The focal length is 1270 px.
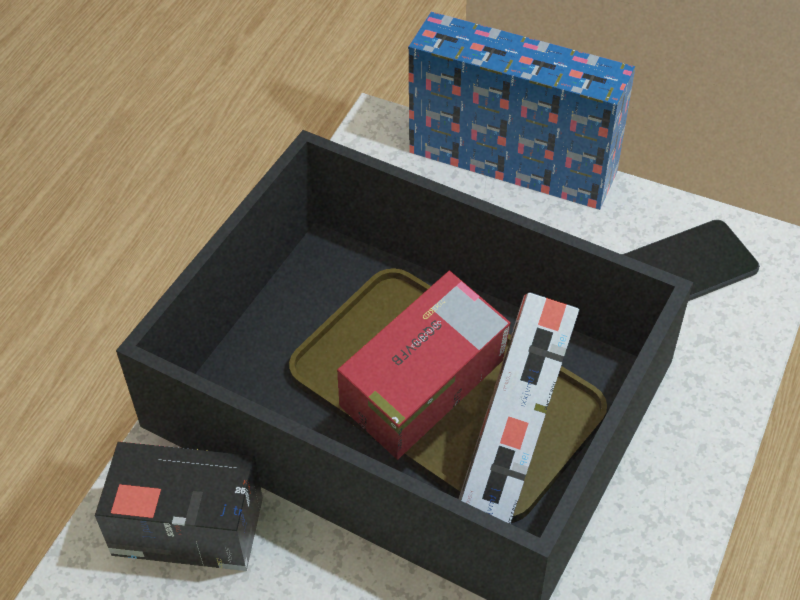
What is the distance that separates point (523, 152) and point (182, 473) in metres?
0.495

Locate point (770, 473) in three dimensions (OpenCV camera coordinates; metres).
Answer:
(0.567, 0.266, 1.945)

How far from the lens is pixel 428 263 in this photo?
1.264 meters

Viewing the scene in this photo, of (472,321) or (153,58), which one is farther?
(153,58)

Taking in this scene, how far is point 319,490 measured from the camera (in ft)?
3.500

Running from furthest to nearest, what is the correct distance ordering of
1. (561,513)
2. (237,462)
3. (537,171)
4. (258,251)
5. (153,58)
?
(153,58)
(537,171)
(258,251)
(237,462)
(561,513)

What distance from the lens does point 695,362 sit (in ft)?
3.941

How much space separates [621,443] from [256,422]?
312 millimetres

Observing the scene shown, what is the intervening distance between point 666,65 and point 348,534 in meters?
0.859

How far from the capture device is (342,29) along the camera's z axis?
102.35 inches

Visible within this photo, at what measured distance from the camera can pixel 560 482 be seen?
1.120 m

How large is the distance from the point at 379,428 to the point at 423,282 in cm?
25.5

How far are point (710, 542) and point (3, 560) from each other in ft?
3.844

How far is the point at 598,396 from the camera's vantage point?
116.0 centimetres

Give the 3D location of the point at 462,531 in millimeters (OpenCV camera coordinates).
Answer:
(49, 180, 987)

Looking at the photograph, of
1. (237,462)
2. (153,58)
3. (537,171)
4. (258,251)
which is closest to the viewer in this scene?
(237,462)

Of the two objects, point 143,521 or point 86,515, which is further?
point 86,515

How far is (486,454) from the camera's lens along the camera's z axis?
104.9cm

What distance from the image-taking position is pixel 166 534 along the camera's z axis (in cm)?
103.9

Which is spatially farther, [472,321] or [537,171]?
[537,171]

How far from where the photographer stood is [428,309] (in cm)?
103.3

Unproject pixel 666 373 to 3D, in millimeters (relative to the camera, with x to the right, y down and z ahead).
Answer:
(250, 69, 1194)

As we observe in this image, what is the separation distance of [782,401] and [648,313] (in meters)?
0.969
